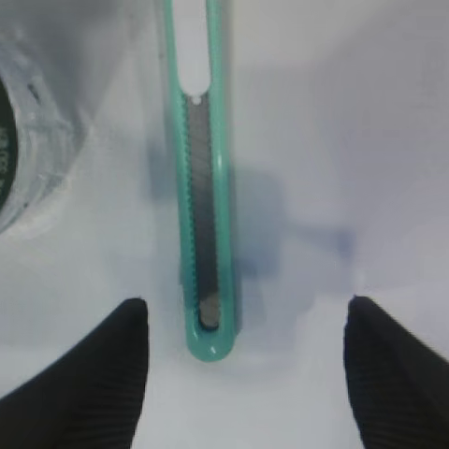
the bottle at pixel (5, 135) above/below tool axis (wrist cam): Up 50 mm
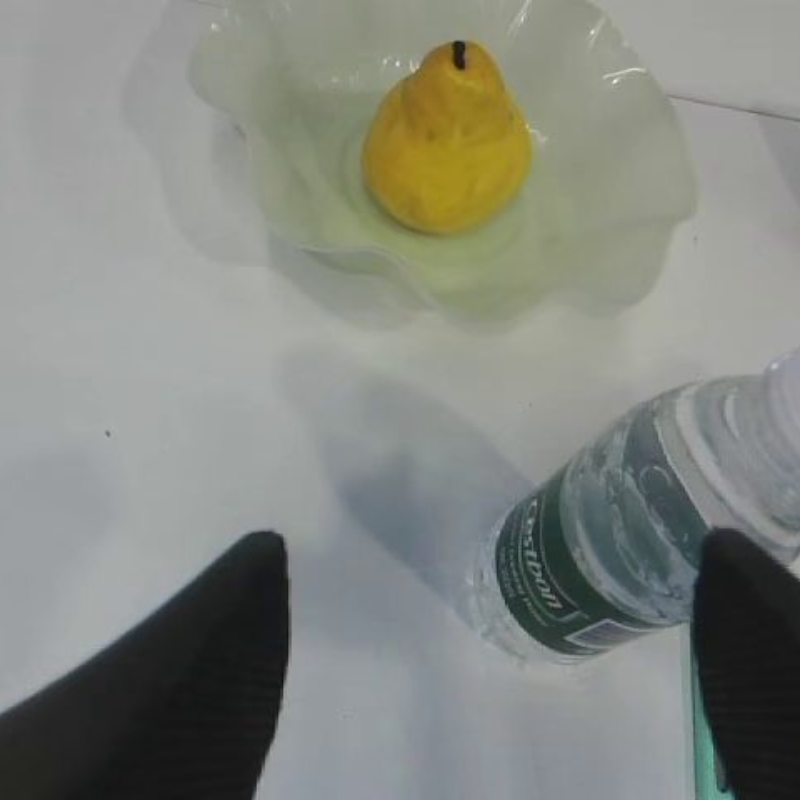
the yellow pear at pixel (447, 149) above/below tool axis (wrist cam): Up 39 mm
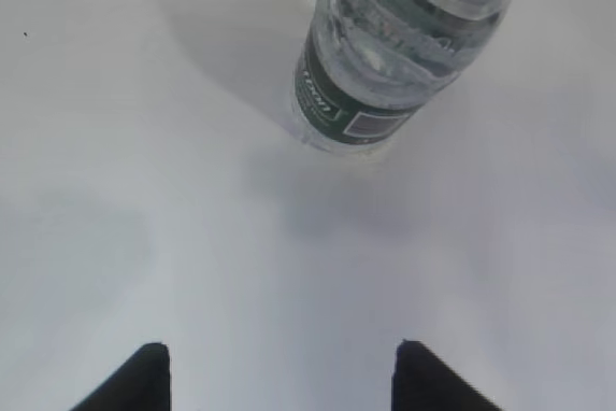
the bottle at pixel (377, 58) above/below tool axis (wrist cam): Up 66 mm
